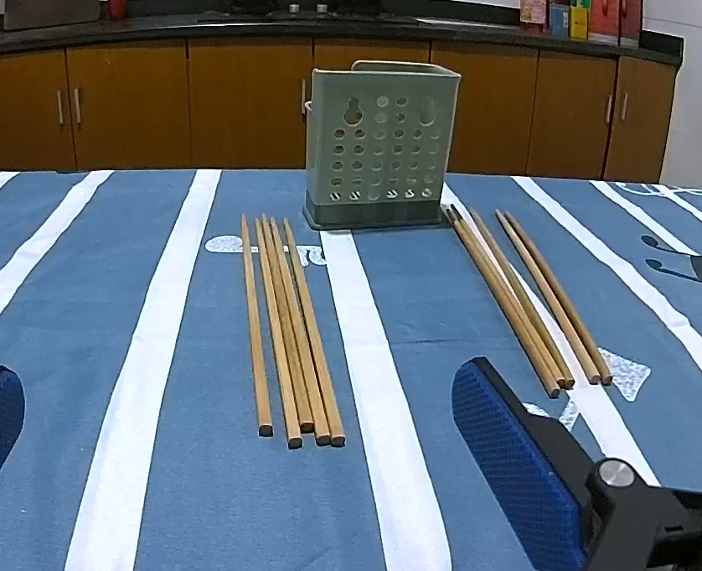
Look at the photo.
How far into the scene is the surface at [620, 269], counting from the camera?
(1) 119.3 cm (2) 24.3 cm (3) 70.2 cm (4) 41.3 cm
4
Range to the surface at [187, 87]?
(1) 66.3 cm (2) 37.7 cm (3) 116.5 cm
3
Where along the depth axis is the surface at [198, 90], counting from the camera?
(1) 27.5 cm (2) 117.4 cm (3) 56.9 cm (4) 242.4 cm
2
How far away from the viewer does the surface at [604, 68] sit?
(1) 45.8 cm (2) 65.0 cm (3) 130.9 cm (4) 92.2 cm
3
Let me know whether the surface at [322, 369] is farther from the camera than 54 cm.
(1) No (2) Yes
1
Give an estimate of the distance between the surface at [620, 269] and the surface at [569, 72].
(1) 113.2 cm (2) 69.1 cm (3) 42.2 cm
1
